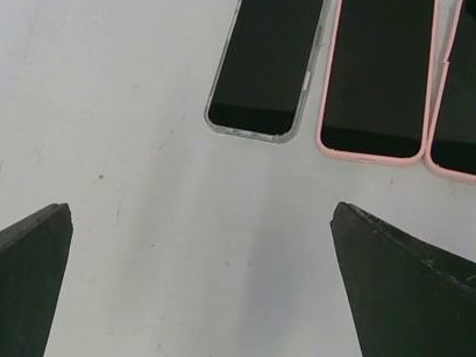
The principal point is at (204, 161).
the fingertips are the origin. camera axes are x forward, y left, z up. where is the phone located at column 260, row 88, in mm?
[215, -46, 75]
